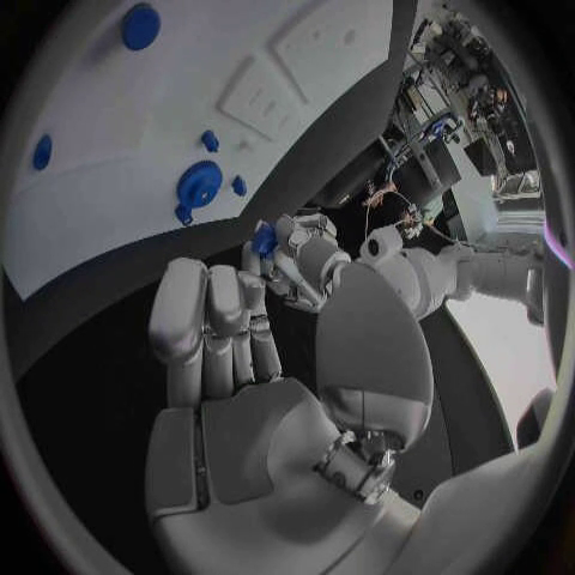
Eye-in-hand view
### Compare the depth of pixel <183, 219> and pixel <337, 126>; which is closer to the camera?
Pixel <183, 219> is nearer the lens.

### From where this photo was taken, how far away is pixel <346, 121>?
Around 10.4 inches.

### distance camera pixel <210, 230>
12.3 inches from the camera.

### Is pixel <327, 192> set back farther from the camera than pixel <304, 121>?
Yes.

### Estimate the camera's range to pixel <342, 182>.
About 44.2 inches.

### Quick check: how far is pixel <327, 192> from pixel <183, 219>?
That's roughly 47.9 inches.

